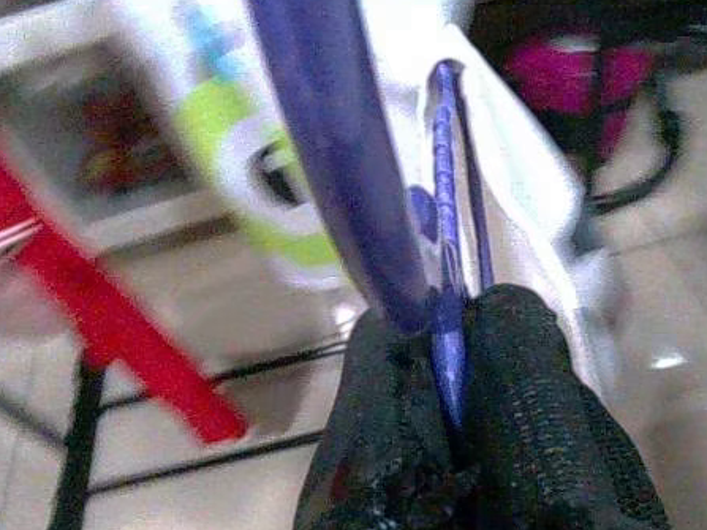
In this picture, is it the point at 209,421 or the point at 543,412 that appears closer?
the point at 543,412

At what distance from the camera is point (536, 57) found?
3.075 feet

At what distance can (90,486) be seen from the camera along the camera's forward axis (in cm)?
90.8

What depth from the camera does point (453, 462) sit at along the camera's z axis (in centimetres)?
6.8

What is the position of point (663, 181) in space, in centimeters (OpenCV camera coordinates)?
(48.7, -13.2, 96.3)

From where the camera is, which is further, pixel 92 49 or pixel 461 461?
pixel 92 49

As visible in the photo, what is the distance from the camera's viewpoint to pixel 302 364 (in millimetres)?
935

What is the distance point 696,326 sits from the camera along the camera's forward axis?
0.83 m

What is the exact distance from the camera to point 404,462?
6.2cm

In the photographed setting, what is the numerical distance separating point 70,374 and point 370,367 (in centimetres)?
108.0

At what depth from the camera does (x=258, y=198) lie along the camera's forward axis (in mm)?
631

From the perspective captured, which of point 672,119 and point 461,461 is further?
point 672,119

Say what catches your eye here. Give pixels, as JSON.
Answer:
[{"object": "purple hanger", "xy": [318, 108]}]

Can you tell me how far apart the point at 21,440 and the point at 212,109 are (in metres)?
0.70

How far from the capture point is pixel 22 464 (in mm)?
962

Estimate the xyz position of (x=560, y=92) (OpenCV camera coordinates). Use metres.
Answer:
(0.309, -0.257, 0.930)
